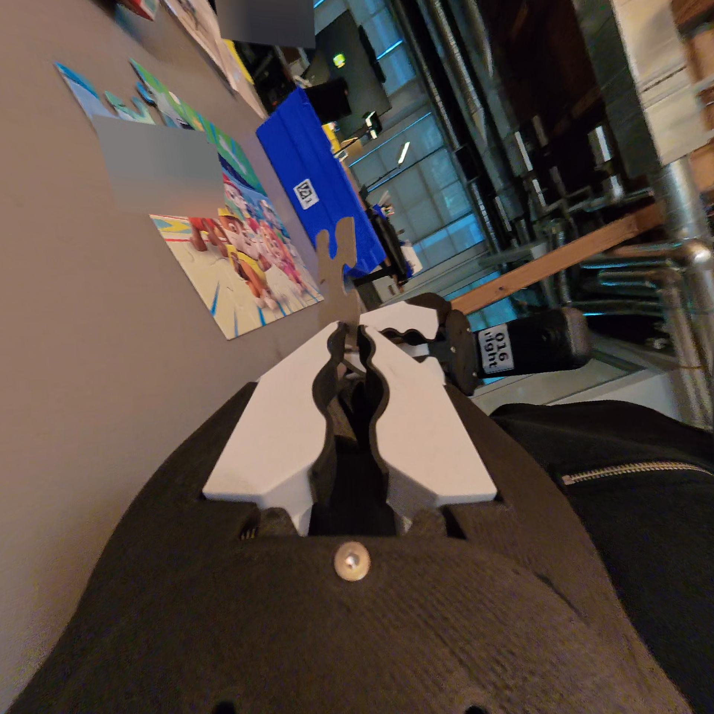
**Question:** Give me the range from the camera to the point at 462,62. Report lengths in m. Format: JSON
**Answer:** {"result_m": 4.245}

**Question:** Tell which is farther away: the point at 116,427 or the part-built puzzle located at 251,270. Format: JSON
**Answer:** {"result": "part-built puzzle located at 251,270"}

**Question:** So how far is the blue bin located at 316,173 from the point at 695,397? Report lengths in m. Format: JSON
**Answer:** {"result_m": 3.367}

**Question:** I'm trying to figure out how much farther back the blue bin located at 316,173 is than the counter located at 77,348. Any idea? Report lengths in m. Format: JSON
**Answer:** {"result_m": 0.391}

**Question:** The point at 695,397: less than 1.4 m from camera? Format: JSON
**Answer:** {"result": false}

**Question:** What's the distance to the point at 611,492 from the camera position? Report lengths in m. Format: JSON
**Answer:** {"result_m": 0.243}

